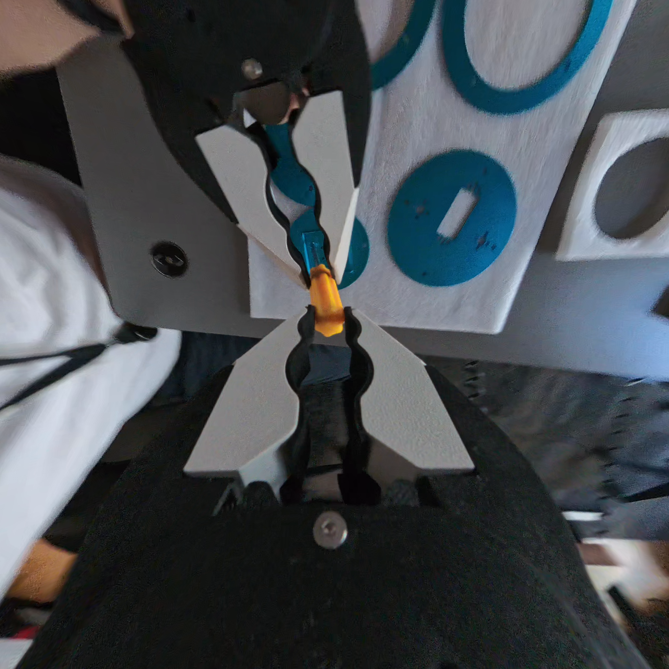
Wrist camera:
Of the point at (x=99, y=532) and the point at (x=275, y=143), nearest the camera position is the point at (x=99, y=532).
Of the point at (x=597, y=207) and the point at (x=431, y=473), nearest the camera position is the point at (x=431, y=473).
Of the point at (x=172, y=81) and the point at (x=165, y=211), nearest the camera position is the point at (x=172, y=81).
